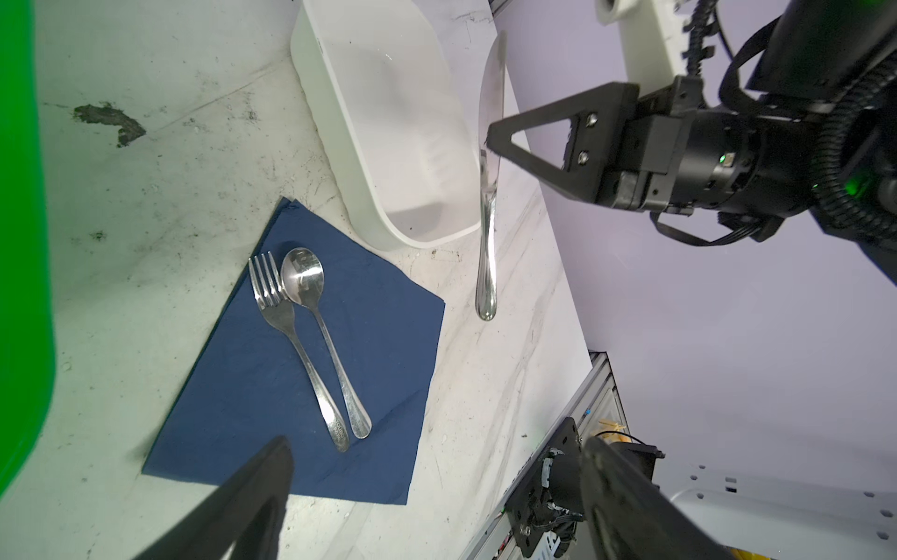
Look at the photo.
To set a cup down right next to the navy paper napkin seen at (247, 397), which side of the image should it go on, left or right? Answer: left
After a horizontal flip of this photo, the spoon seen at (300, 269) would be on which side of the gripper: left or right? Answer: right
